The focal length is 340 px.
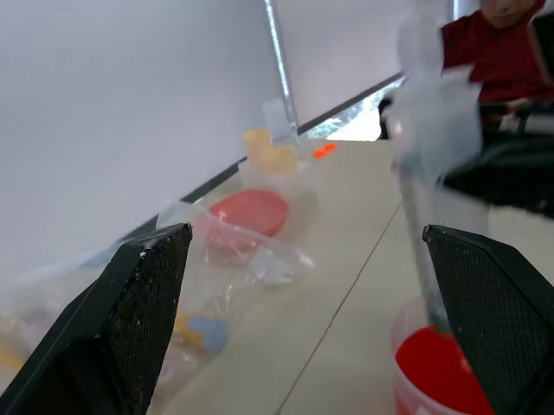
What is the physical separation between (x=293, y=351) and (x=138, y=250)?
0.310 m

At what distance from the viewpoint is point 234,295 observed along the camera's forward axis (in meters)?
0.417

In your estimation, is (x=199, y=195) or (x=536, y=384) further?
(x=199, y=195)

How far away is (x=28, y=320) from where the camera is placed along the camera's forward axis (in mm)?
356

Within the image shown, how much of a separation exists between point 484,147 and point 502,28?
44.39 inches

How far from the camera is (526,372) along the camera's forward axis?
0.206ft

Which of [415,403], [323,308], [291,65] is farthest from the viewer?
[291,65]

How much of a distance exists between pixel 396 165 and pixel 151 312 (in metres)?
0.128

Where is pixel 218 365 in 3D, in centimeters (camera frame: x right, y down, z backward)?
(-6.0, 16.4, -35.2)

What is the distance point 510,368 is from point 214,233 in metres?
0.420

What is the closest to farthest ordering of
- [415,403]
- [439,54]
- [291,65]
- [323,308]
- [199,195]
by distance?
1. [439,54]
2. [415,403]
3. [323,308]
4. [199,195]
5. [291,65]

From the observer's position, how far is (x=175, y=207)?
1.708 ft

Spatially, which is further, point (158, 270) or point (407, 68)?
point (407, 68)

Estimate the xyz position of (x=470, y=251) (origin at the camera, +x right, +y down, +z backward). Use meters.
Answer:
(0.046, 0.010, -0.079)

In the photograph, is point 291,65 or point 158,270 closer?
point 158,270

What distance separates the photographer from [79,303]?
0.203 feet

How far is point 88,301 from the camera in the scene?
6.1 cm

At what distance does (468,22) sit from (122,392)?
52.03 inches

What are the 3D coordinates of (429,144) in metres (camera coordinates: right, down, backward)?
(0.069, -0.029, -0.151)

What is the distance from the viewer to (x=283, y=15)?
1.004 m

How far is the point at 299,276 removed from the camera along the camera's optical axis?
0.435 metres

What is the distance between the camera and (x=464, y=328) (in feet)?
0.273

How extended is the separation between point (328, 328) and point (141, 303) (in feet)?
1.080
